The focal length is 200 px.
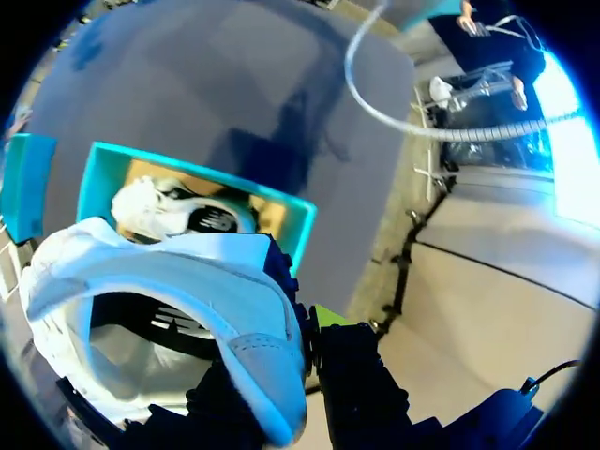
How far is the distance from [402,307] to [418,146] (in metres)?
1.382

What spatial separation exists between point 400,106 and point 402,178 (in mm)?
1087

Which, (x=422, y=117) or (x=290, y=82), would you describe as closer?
(x=290, y=82)

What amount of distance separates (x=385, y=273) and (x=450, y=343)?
2.627 feet

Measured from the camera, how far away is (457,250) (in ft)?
3.215

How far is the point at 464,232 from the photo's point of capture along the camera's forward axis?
1022 millimetres

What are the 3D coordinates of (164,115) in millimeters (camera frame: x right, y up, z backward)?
(-281, 239, -295)

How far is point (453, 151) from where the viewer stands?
133.5cm

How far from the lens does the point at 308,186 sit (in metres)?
0.402

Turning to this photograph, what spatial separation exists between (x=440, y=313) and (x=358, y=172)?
1249mm

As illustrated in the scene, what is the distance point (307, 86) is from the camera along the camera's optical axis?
363mm

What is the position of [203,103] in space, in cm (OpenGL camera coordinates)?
(-19.5, 26.0, -31.5)

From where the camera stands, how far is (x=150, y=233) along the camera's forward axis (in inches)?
9.86

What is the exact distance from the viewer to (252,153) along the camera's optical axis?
0.361 meters

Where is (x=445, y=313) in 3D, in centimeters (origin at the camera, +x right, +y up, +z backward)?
(98.9, -56.4, -96.7)

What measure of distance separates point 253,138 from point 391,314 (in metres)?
1.758

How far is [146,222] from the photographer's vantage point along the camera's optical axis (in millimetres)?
248

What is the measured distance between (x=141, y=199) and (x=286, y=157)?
284 millimetres

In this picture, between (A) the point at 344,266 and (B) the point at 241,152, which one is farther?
(A) the point at 344,266

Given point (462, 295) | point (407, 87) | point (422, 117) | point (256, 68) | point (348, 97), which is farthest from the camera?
point (422, 117)

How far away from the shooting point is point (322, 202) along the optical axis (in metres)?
0.415

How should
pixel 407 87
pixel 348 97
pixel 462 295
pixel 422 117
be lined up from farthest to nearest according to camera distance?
pixel 422 117 > pixel 462 295 > pixel 407 87 > pixel 348 97
